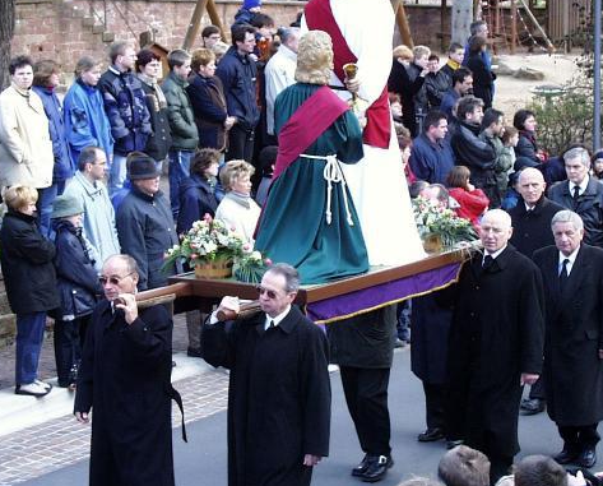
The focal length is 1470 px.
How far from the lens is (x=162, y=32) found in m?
26.1

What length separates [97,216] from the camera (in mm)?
10793

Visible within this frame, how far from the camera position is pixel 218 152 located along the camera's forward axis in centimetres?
1199

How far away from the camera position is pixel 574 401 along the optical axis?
31.5 ft

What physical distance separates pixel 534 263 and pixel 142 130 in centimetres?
433

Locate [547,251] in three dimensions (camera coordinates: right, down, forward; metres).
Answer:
(1.66, 0.06, 9.87)

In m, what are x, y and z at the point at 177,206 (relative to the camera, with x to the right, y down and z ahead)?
(-1.10, -0.33, 12.99)

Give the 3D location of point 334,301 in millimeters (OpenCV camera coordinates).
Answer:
(186, 328, 8217)

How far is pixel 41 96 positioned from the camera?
472 inches

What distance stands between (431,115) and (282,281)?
6.44 metres

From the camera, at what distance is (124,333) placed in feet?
24.8

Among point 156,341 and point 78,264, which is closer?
point 156,341

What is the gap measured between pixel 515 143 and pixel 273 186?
6522 millimetres

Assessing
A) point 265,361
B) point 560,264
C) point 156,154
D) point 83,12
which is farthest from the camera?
point 83,12

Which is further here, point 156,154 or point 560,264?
point 156,154

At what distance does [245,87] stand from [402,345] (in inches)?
121

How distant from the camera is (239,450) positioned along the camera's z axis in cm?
768

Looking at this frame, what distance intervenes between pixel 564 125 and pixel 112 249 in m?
10.2

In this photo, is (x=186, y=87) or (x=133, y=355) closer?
(x=133, y=355)

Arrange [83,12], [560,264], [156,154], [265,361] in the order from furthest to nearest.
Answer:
1. [83,12]
2. [156,154]
3. [560,264]
4. [265,361]

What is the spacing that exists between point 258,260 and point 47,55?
14.9 meters

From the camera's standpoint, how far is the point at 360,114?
864cm

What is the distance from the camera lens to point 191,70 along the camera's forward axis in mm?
13783
